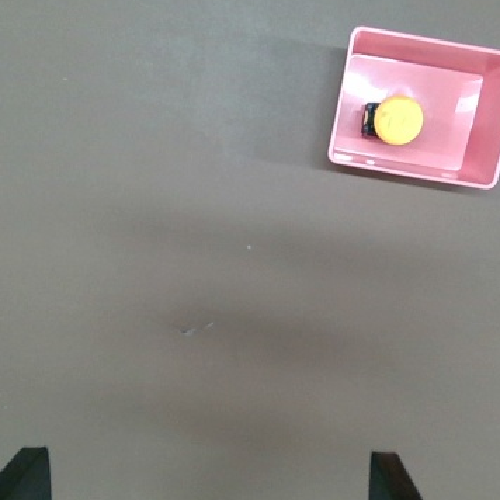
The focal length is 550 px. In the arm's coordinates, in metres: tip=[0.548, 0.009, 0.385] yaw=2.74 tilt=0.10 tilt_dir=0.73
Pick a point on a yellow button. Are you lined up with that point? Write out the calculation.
Yellow button: at (398, 114)
Spot straight below the gripper: (252, 247)
Error right in the image ≈ 0.119 m
Error up in the image ≈ 0.121 m
Image right, in the arm's axes = (cos(yaw), sin(yaw)) = (cos(2.74), sin(2.74)) = (-0.920, 0.391)
Image up, in the arm's axes = (-sin(yaw), cos(yaw)) = (-0.391, -0.920)
Move = error right × image right + error up × image up = 0.119 × (-0.920, 0.391) + 0.121 × (-0.391, -0.920) = (-0.157, -0.065) m
New position = tip + move = (0.548, 0.009) + (-0.157, -0.065) = (0.391, -0.056) m
Distance to move = √((-0.157)² + (-0.065)²) = 0.170 m
Lined up (within 0.02 m)? 0.170 ≥ 0.02, so no
